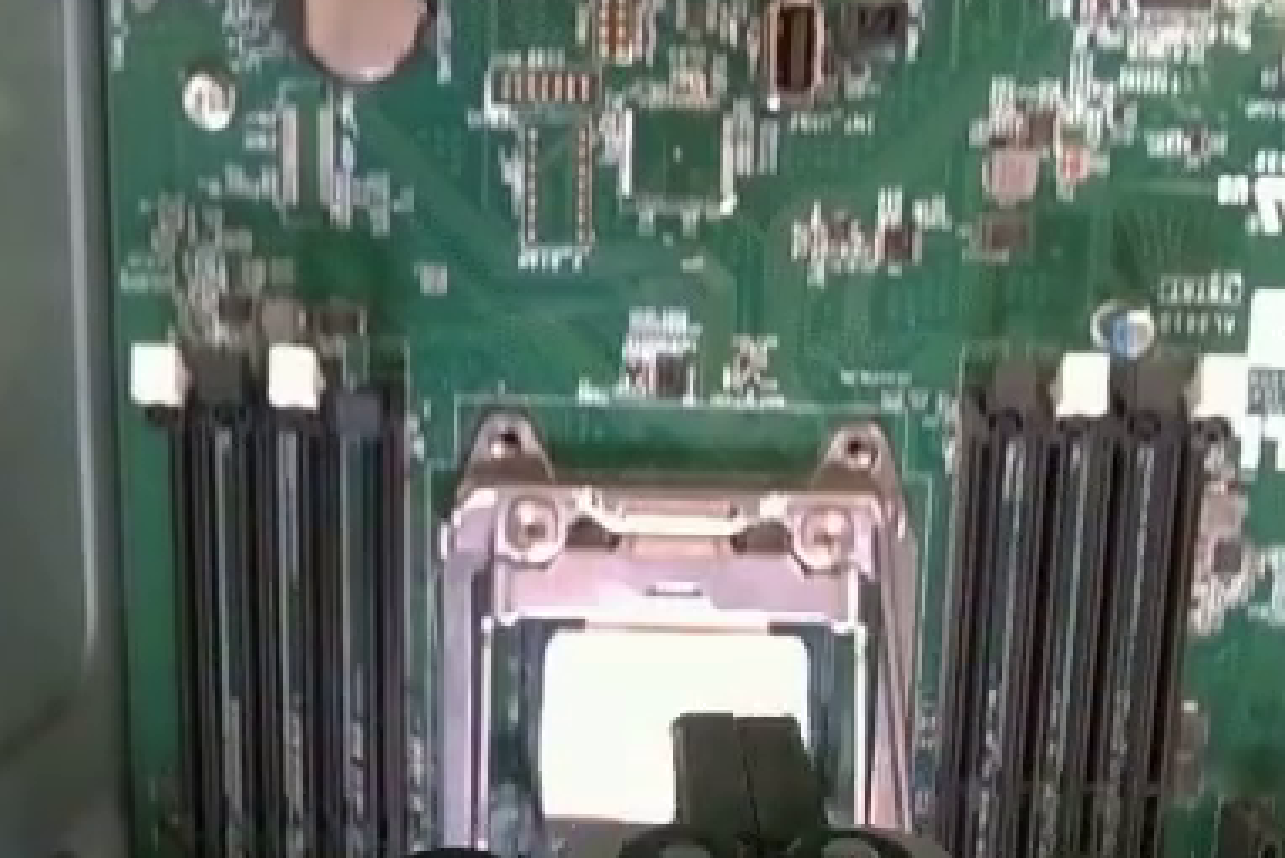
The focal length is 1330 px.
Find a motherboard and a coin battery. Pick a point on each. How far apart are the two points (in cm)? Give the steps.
Motherboard: pixel (1094, 166), depth ≈ 20.0 cm
Coin battery: pixel (358, 8), depth ≈ 19.5 cm
Gap in the image plane ≈ 11.3 cm
Depth gap = 20.0 − 19.5 = 0.5 cm
Straight-line distance = √(gap in the image plane² + depth gap²) = √(11.3² + 0.5²) = 11.3 cm
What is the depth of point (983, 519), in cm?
20.7
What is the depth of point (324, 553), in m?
0.210
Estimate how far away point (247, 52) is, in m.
0.202
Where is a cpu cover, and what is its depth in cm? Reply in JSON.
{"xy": [657, 546], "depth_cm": 20.6}
